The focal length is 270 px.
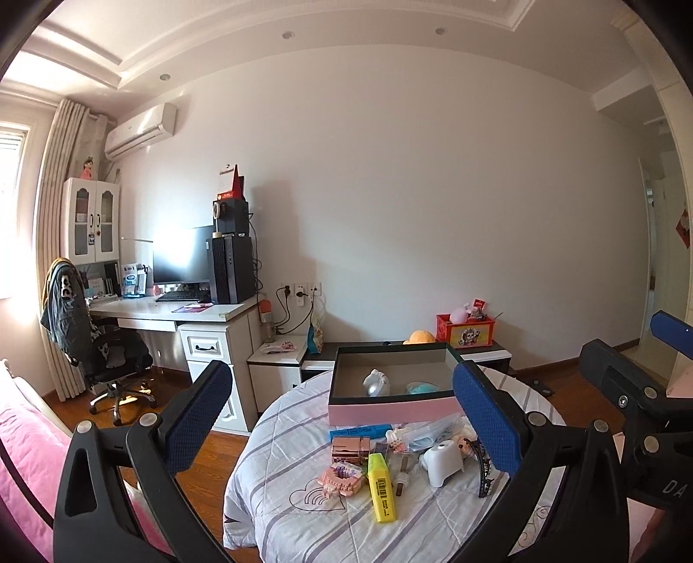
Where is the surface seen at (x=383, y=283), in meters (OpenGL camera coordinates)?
(0.264, 0.006, -1.612)

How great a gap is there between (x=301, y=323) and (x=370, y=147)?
3.954 ft

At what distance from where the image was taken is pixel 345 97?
149.0 cm

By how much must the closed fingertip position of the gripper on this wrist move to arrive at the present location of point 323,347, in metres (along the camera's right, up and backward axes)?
(-0.099, -0.347, -1.452)

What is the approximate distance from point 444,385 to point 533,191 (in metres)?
1.74

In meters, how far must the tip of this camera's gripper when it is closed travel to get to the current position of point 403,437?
0.28

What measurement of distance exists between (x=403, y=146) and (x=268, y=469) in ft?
5.70

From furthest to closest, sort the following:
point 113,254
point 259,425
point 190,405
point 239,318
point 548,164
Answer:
point 113,254
point 548,164
point 239,318
point 259,425
point 190,405

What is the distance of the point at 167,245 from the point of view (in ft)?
5.03

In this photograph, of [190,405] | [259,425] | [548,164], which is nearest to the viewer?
[190,405]

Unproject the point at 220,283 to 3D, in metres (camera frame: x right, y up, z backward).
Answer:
(-0.645, 0.005, -1.338)

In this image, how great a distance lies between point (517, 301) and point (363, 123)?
159.0 cm

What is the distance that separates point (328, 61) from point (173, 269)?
1.86 metres

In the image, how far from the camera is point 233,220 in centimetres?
136.0

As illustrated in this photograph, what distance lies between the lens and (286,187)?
1589mm

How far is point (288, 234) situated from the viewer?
1619mm

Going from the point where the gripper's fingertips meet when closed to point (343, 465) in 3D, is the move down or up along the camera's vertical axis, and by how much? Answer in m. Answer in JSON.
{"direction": "down", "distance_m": 0.204}

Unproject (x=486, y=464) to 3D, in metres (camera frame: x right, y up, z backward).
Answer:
(0.197, -0.242, -0.258)

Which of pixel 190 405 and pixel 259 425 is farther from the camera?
pixel 259 425

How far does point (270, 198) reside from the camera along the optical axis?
1.60 meters

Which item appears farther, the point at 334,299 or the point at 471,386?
the point at 334,299

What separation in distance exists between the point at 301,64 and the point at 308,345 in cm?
199.3

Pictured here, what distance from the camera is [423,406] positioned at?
0.40 m

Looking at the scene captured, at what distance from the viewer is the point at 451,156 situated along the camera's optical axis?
1490mm

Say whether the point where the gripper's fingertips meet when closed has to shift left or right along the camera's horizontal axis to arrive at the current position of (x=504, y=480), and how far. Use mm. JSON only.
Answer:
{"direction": "right", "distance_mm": 218}

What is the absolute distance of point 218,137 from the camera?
1581 millimetres

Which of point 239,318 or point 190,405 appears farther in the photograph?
point 239,318
